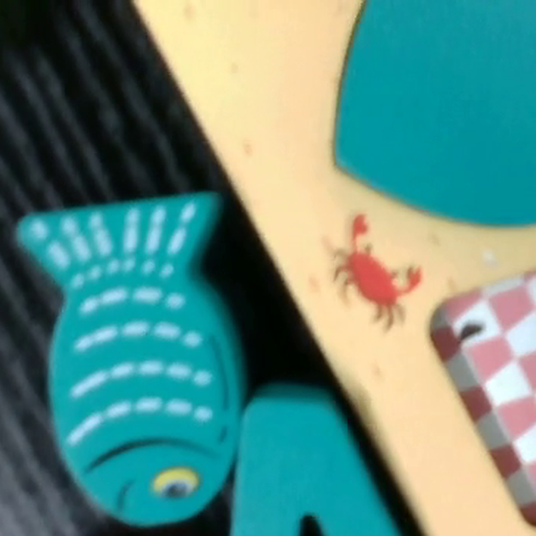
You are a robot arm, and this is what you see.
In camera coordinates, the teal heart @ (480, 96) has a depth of 105 mm.
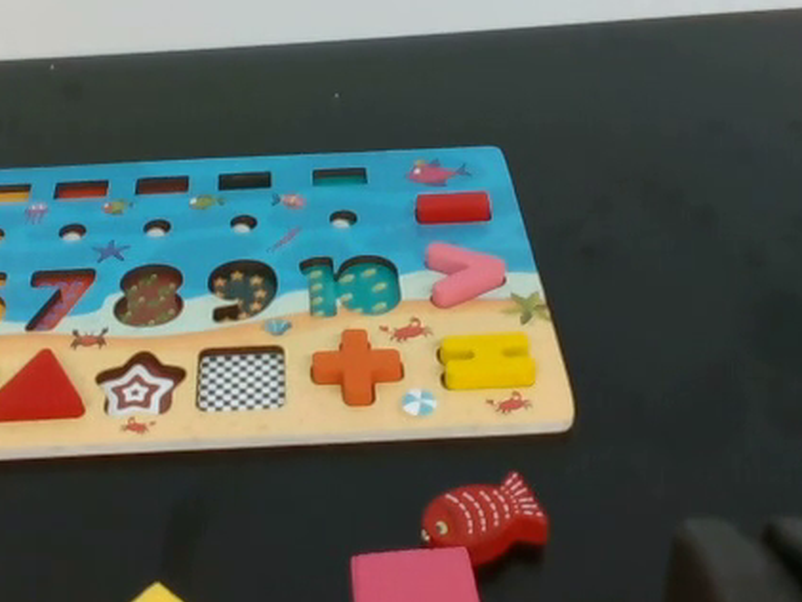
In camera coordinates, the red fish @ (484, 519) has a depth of 389 mm.
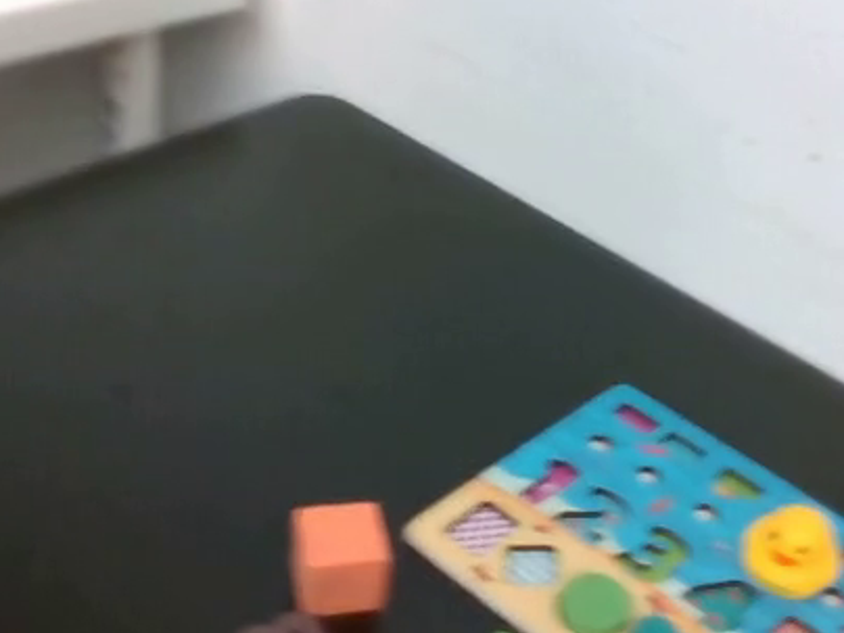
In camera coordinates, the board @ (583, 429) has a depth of 709 mm.
